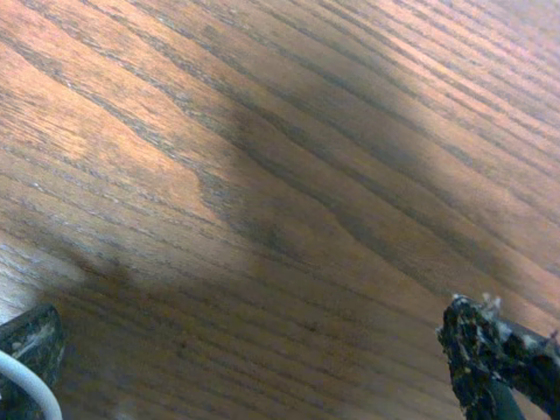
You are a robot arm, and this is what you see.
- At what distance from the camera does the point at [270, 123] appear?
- It's roughly 12.3 centimeters from the lens.
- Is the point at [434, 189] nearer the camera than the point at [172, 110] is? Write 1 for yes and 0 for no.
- 0
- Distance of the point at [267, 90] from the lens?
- Around 12.5 centimeters.
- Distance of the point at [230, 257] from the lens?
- Maybe 11.1 centimeters.
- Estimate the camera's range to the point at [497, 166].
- Approximately 14.6 centimeters.
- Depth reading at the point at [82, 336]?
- Looks like 9.6 centimeters.
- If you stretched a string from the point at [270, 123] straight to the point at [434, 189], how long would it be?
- It comes to 6.2 centimeters.
